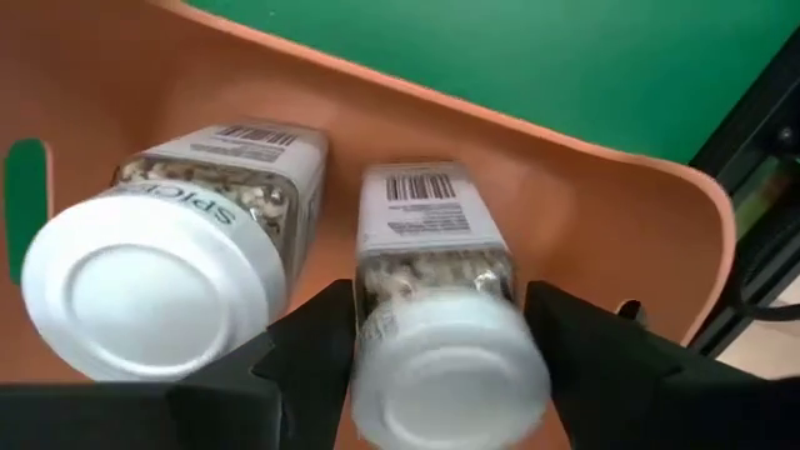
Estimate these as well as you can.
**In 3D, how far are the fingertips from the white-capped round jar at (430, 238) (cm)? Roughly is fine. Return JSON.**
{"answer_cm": 2}

